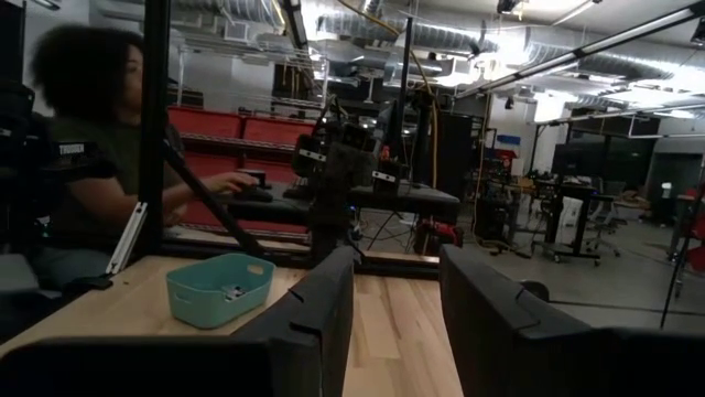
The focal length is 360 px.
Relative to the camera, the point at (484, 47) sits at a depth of 13 ft.
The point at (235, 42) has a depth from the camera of 14 ft.
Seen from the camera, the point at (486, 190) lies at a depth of 15 ft.
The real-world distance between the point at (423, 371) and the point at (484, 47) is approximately 14 ft.
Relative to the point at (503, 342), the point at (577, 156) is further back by 14 ft.
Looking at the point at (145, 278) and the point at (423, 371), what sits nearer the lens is the point at (423, 371).
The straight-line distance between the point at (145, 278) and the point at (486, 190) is 15 ft.
